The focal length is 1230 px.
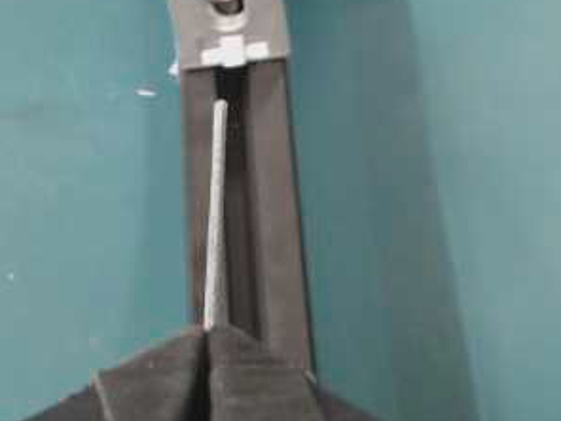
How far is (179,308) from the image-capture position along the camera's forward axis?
0.806 feet

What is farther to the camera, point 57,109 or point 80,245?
point 57,109

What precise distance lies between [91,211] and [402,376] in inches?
2.99

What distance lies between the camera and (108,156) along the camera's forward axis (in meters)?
0.27

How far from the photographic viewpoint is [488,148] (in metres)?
0.26

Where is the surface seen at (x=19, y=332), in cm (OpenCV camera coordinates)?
(-5.3, 2.5, 24.6)

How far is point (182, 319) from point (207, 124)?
0.04 meters

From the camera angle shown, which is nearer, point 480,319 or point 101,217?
point 480,319

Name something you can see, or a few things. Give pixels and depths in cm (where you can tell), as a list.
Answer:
- metal fitting (224, 2): 21.8 cm
- wire (217, 213)

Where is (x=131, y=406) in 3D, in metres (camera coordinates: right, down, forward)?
(-0.014, 0.018, 0.112)

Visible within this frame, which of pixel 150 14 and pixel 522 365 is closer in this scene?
pixel 522 365

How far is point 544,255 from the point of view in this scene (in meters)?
0.24

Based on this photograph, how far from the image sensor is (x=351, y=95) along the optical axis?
0.27 m

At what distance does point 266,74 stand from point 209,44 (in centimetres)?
1.2

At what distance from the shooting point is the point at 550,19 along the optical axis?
0.28 m

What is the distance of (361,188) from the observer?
258 mm

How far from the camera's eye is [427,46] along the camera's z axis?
0.28 m

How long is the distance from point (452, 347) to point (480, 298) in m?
0.01
